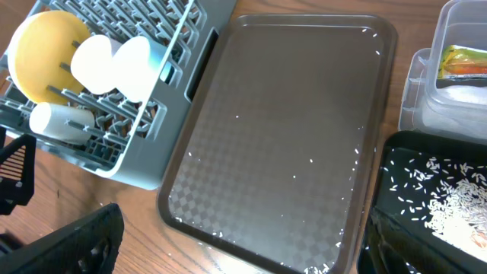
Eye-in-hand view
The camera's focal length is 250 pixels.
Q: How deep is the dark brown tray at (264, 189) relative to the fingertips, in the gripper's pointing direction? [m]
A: 0.227 m
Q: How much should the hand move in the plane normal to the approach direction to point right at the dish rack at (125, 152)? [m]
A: left: 0.166 m and down: 0.096 m
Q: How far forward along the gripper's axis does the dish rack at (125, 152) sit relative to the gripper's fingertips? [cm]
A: 23.6 cm
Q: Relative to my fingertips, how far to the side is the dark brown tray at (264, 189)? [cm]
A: right: 3.2 cm
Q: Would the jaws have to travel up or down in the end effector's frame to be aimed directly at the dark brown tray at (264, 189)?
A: down
